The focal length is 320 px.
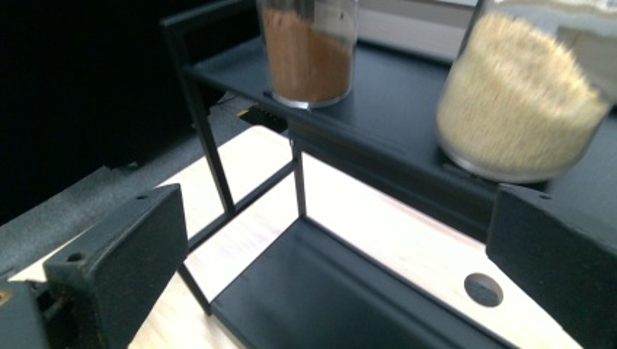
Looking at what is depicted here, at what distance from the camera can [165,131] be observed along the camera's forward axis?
145.7cm

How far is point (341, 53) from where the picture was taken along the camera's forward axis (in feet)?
0.631

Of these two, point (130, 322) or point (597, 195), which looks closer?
point (130, 322)

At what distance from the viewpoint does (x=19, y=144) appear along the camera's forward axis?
1.009m

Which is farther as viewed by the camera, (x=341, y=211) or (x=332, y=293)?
(x=341, y=211)

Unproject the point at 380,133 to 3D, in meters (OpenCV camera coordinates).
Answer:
(0.040, -0.023, 0.176)

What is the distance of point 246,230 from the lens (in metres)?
0.505

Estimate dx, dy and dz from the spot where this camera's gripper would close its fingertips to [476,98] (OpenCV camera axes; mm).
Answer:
(59, -37, 14)

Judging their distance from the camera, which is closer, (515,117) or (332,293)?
(515,117)

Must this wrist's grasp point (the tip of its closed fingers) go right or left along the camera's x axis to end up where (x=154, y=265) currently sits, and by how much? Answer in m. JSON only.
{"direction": "left", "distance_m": 0.046}

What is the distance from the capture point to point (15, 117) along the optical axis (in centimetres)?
96.6

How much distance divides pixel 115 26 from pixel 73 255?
4.104 feet

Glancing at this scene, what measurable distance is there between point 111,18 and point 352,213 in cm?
103.4

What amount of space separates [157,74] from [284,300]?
115.9 cm

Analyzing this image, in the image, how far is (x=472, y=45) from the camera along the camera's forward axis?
123 millimetres

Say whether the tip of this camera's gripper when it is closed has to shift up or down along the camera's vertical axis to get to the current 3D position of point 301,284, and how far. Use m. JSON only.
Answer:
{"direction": "down", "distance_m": 0.143}

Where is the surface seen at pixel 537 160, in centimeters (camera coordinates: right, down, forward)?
(9.6, -0.6, 13.1)

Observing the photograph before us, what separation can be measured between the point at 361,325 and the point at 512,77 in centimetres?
35.0

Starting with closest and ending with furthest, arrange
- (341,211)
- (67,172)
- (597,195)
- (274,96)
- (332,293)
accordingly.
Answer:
(597,195) → (274,96) → (332,293) → (341,211) → (67,172)

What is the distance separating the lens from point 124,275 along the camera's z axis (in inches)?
2.54

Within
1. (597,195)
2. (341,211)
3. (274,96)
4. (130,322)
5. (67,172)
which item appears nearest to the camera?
(130,322)

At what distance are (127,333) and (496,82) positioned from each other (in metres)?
0.140

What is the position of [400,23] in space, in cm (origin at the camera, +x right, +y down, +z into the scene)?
(42.0, -68.0, 142.4)

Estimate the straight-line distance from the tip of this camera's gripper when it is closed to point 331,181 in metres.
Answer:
0.476

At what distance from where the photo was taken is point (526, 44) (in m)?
0.111

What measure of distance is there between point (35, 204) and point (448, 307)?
54.60 inches

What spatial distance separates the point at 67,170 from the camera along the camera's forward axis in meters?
1.179
